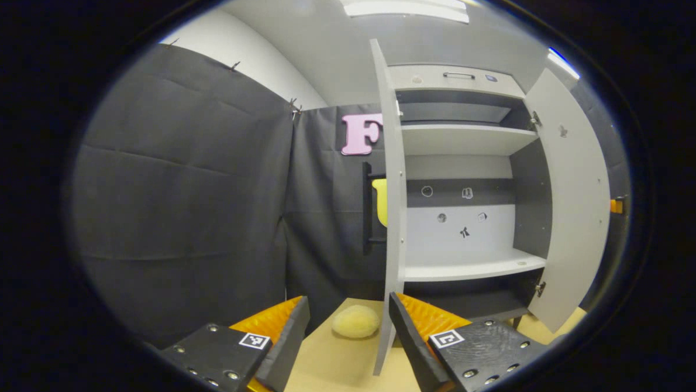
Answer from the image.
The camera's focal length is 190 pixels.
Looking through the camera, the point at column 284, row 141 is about 46.1 inches away.
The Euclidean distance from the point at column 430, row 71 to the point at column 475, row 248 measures 32.3 inches.
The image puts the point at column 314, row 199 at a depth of 42.7 inches.
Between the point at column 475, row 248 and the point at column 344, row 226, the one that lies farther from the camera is the point at column 344, row 226.
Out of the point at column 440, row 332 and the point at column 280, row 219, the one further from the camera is the point at column 280, row 219.
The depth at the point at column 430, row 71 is 18.5 inches.
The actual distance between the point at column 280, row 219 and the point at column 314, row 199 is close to 10.0 inches.
